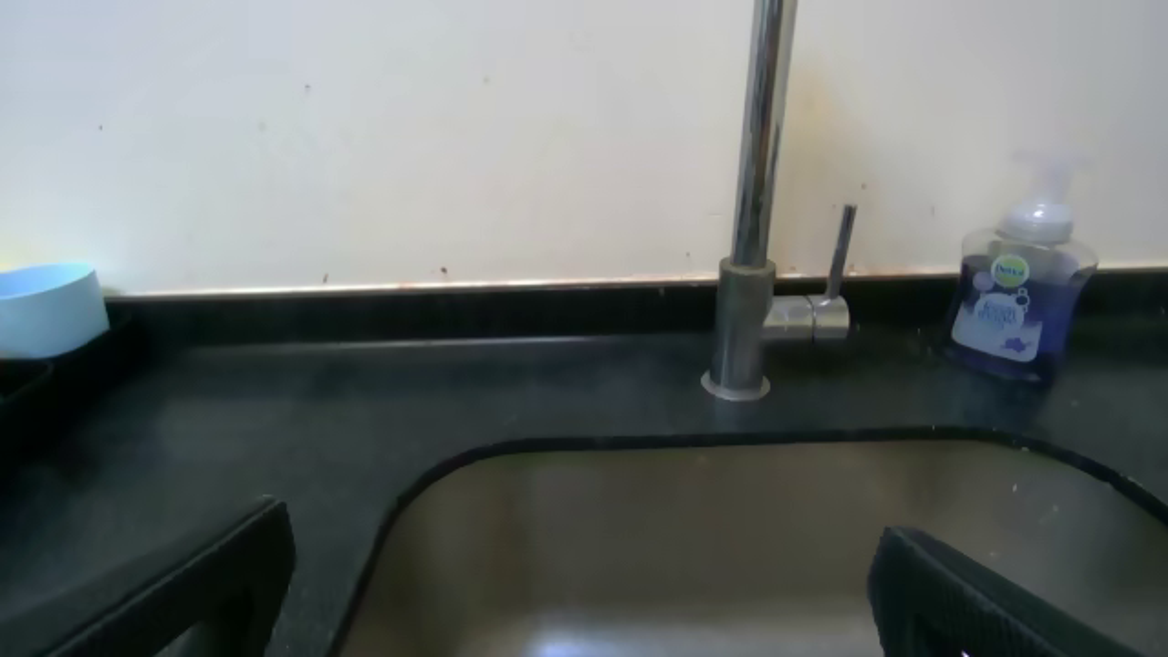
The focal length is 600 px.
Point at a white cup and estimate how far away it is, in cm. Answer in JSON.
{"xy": [55, 318], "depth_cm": 39.0}
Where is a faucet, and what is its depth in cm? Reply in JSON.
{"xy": [760, 318], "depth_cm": 35.5}
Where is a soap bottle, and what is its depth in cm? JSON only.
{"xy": [1028, 267], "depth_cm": 35.7}
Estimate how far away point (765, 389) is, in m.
0.376
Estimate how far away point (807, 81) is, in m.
0.386
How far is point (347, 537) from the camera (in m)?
0.287
